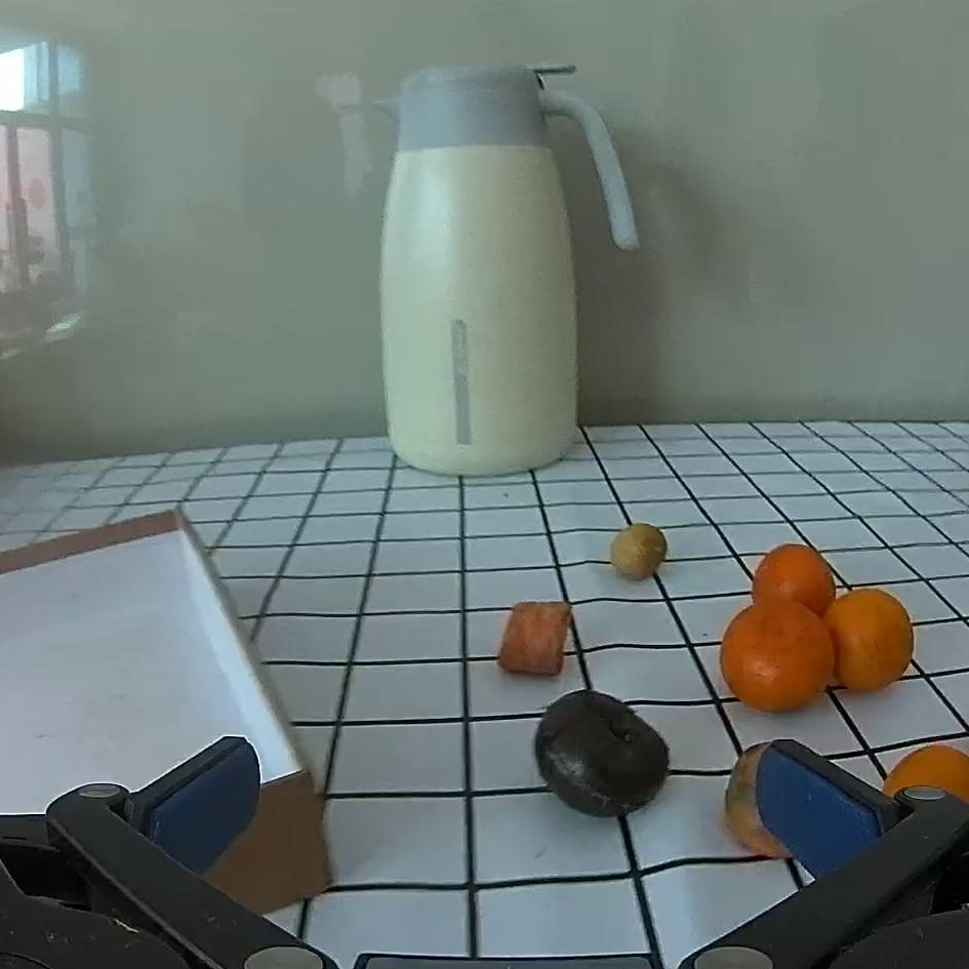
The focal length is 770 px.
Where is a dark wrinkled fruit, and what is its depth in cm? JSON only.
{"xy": [598, 752], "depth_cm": 21.7}
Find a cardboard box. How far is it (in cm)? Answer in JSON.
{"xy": [28, 674], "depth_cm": 28.7}
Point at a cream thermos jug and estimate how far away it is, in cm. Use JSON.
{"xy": [478, 294], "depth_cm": 44.6}
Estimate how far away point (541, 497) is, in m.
0.46
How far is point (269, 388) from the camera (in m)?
0.59
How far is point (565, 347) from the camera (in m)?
0.49
